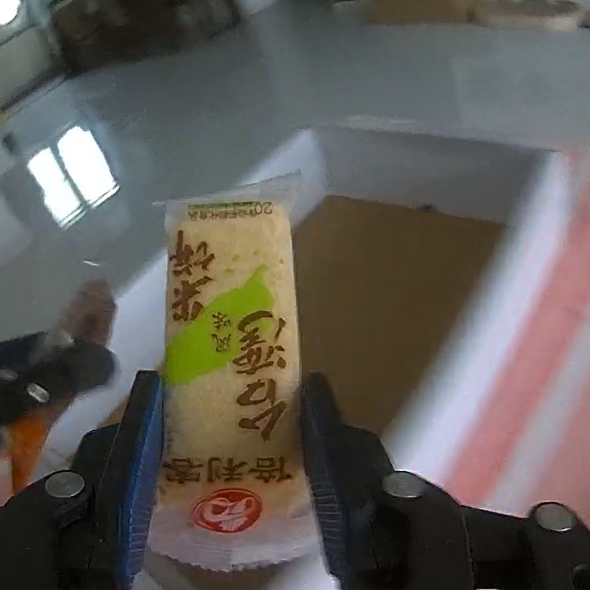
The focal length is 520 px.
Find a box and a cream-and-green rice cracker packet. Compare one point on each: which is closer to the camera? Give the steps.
Box: at (506, 270), depth ≈ 31.9 cm
Cream-and-green rice cracker packet: at (231, 337), depth ≈ 11.6 cm
Depths: 11.6 < 31.9
Closer to the camera: cream-and-green rice cracker packet
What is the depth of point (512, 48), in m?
2.017
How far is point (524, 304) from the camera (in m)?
0.375
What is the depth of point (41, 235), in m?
2.322
